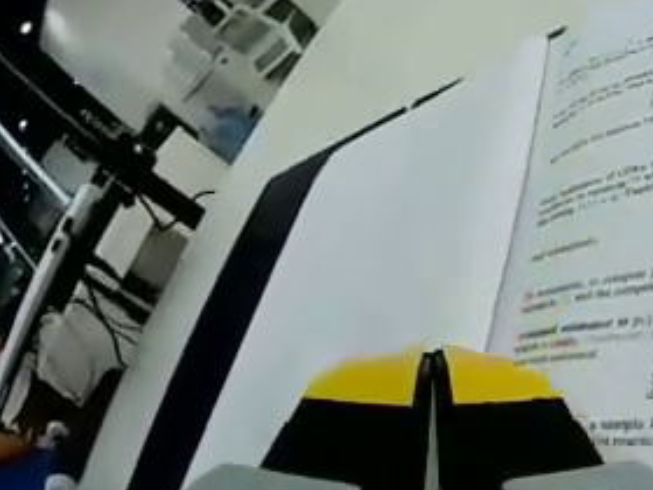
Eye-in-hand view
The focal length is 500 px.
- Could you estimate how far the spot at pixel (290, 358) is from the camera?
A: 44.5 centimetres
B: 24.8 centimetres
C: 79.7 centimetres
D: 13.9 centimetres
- B
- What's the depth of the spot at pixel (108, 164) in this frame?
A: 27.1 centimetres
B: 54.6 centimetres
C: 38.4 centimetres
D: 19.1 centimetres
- B
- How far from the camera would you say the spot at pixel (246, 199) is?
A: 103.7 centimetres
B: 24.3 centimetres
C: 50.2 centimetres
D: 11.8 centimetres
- C
